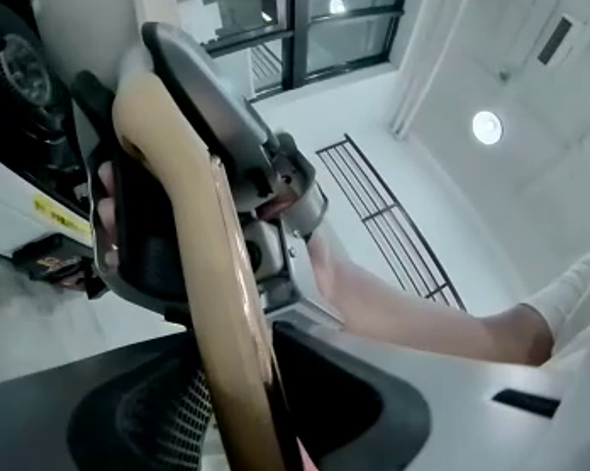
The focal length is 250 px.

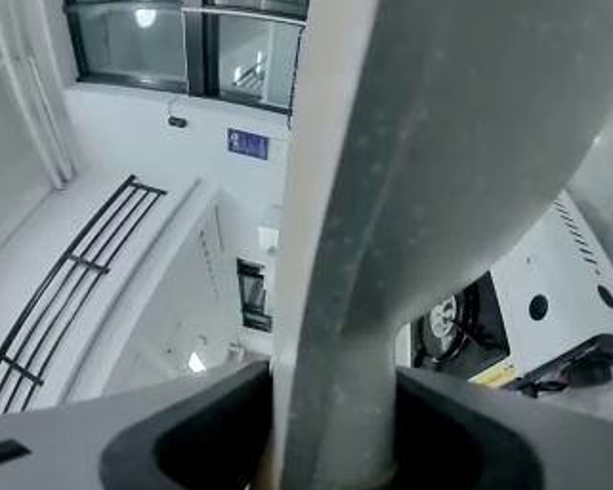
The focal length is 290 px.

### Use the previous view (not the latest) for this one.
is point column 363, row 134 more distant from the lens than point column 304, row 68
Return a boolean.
True

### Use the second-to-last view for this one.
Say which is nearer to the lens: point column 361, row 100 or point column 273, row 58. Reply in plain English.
Point column 273, row 58, by the look of it.

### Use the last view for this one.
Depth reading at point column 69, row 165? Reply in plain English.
3.53 m from the camera.

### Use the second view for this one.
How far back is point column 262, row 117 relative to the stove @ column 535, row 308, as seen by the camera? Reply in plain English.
Point column 262, row 117 is farther by 2.52 m.

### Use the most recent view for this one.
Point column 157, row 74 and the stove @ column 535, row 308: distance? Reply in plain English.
Around 3.96 m, point to point.

